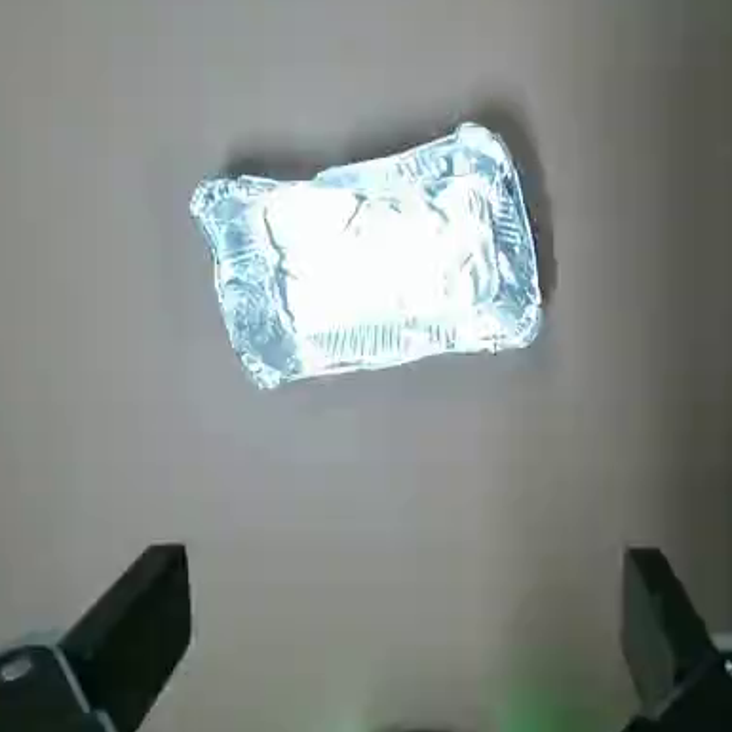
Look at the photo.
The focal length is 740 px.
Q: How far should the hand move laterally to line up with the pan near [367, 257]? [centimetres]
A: 5.9 centimetres to the left
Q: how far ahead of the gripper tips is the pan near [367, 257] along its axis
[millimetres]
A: 396 millimetres
